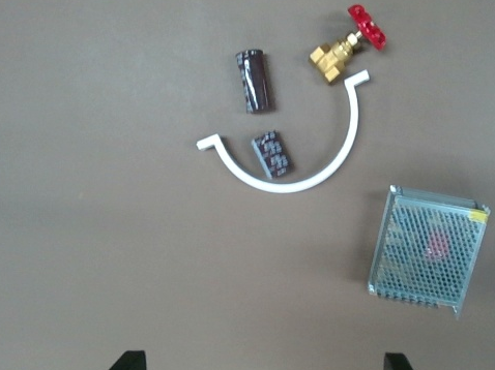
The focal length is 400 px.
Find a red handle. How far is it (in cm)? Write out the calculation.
Pixel: (361, 17)
Edge pixels: (352, 6), (383, 46)
Apparent size = √((383 − 352)² + (46 − 6)²) = 51 px
Real size ≈ 4.9 cm
Depth = focal length × real size / apparent size = 400 × 4.9 / 51 = 38.4 cm
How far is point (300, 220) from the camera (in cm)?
47.6
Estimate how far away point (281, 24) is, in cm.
42.9
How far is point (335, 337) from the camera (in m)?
0.507
